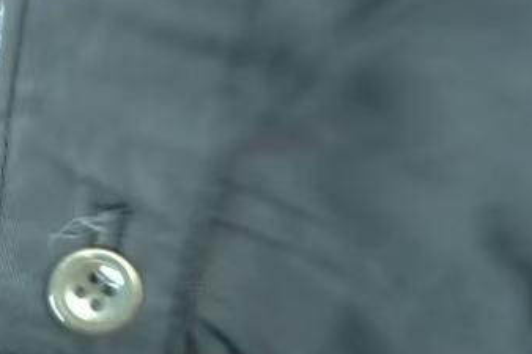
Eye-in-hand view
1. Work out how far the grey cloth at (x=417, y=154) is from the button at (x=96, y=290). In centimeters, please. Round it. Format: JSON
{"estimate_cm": 7}
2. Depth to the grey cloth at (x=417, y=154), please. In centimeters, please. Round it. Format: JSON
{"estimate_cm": 11}
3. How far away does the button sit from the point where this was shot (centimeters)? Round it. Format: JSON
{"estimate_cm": 9}
